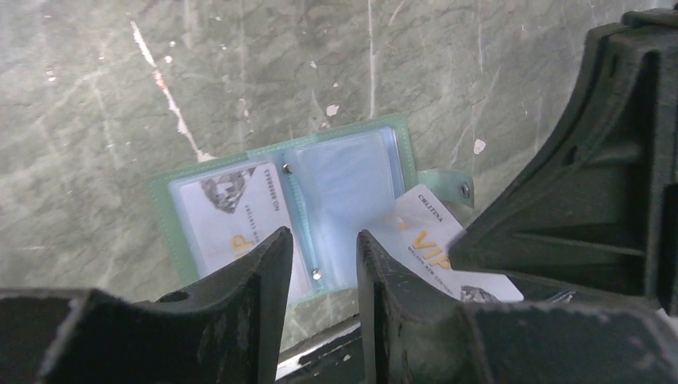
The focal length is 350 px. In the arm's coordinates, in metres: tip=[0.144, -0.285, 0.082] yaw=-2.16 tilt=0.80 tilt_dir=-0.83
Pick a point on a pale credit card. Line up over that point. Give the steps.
Pale credit card: pixel (229, 200)
Going straight down, the gripper lands at: (302, 211)
Error right in the picture ≈ -0.042 m
Error up in the picture ≈ 0.007 m
Picture right, in the arm's axes = (cos(yaw), sin(yaw)) = (cos(-2.16), sin(-2.16)) = (-0.556, -0.831)
Picture up, in the arm's axes = (-sin(yaw), cos(yaw)) = (0.831, -0.556)
Move = error right * picture right + error up * picture up = -0.042 * (-0.556, -0.831) + 0.007 * (0.831, -0.556) = (0.029, 0.031) m
Target = tip + move = (0.144, -0.285) + (0.029, 0.031) = (0.173, -0.254) m
Length of the move = sqrt(0.029^2 + 0.031^2) = 0.042 m
Already lined up (within 0.02 m)? 0.042 >= 0.02, so no
